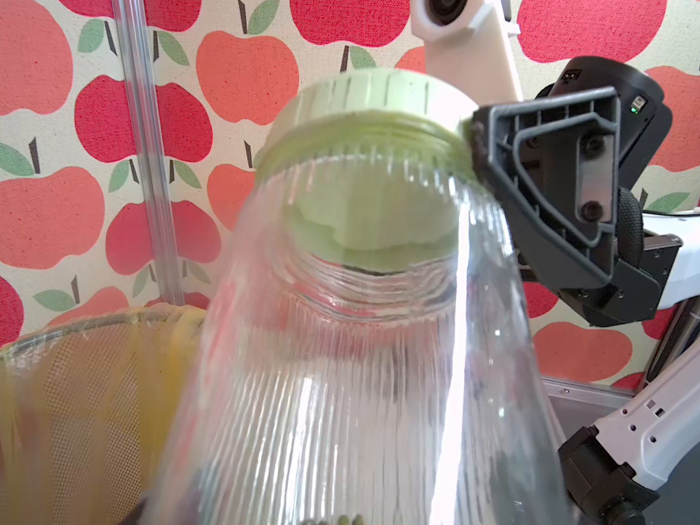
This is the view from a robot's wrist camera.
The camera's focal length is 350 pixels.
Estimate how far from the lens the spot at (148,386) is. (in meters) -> Depth: 0.339 meters.
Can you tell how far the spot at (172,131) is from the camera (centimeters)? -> Approximately 67.5 centimeters.
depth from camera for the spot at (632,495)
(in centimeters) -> It's about 35.7 centimeters away.
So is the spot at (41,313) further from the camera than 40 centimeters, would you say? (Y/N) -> Y
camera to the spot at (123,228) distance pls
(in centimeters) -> It's roughly 66.6 centimeters from the lens.
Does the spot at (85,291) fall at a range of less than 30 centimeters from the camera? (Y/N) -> N
